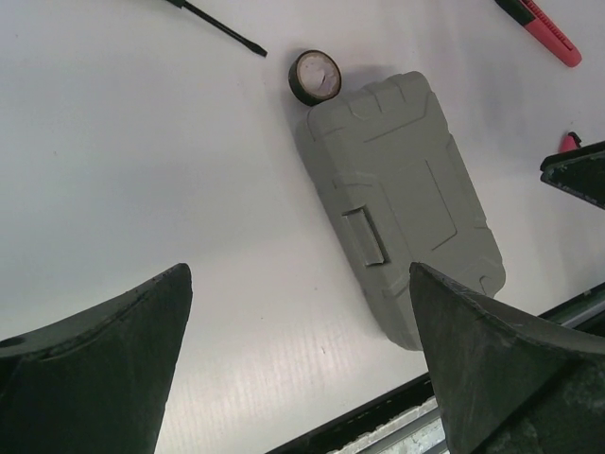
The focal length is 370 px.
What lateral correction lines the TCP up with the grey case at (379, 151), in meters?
Right: 0.056m

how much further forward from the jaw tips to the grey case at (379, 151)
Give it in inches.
5.1in

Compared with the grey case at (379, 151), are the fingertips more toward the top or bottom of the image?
Bottom

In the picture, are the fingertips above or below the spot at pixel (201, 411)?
Above

